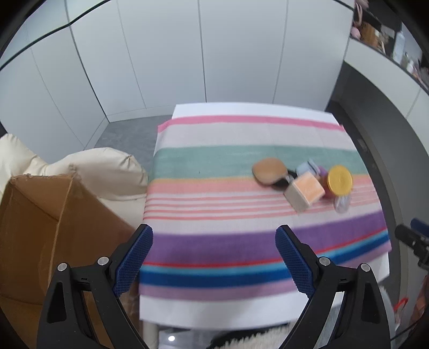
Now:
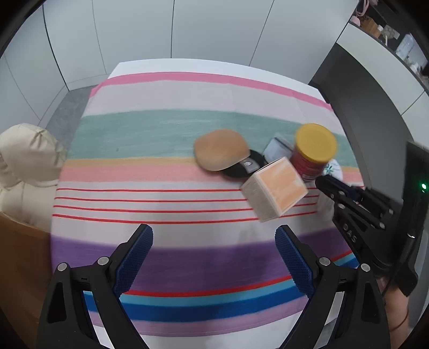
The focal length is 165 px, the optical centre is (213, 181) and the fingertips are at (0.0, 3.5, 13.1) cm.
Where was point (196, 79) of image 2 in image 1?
[242, 121]
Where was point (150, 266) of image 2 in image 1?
[228, 245]
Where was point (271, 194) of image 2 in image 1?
[302, 193]
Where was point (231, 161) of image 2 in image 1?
[277, 177]
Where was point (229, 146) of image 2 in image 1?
[275, 168]
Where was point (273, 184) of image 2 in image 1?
[303, 187]
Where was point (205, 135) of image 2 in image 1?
[258, 162]
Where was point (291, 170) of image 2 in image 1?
[312, 178]
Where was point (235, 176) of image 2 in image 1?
[280, 186]
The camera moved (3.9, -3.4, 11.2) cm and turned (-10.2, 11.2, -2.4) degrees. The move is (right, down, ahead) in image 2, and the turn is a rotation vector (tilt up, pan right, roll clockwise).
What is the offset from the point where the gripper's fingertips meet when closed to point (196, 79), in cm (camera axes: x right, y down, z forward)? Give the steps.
Same point in image 1: (242, 121)
Lens distortion: too large to triangulate
Estimated depth: about 26.7 cm
Right of the camera: about -3.0 cm
Down from the camera: about -19.2 cm
Offset = (right, down, depth) - fingertips = (-3.0, -19.2, 26.7) - (0.0, 3.5, 13.1) = (-3.0, -22.7, 13.6) cm
Between the fingers? no
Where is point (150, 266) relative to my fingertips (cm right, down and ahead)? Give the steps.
Same point in image 1: (228, 245)
Lens distortion: too large to triangulate
Estimated depth: about 14.9 cm
Right of the camera: about -6.7 cm
Down from the camera: about 8.9 cm
Offset = (right, down, depth) - fingertips = (-6.7, 8.9, 14.9) - (0.0, 3.5, 13.1) = (-6.7, 5.4, 1.8) cm
Between the fingers? no
